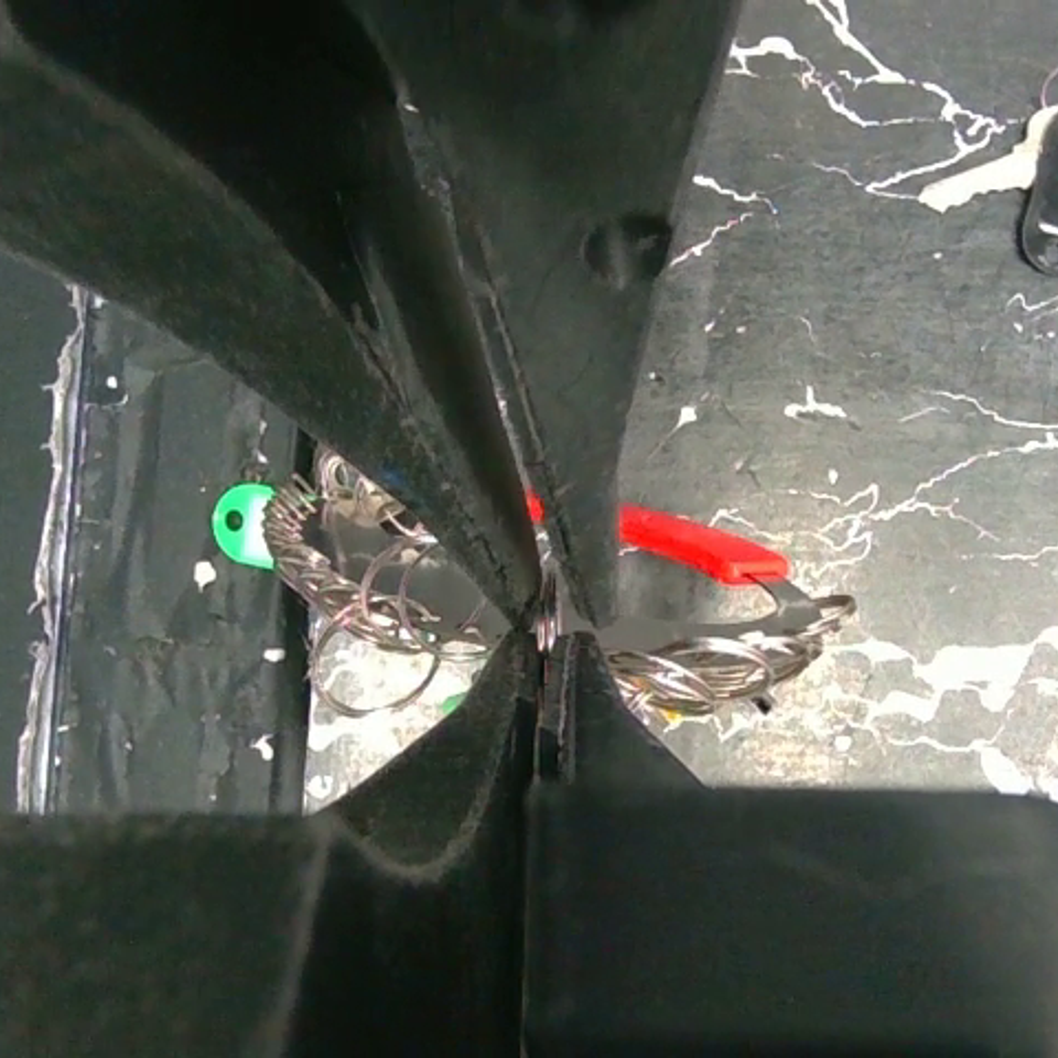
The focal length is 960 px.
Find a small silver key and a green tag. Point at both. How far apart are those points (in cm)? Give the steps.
Small silver key: pixel (1003, 175), depth ≈ 26.2 cm
Green tag: pixel (230, 534), depth ≈ 26.2 cm
Offset in the image plane ≈ 23.5 cm
Depth offset = 26.2 - 26.2 = 0.0 cm
Straight-line distance = √(offset in the image plane² + depth offset²) = √(23.5² + 0.0²) = 23.5 cm
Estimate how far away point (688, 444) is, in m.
0.261
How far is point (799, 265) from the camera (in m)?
0.262
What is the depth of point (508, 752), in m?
0.092
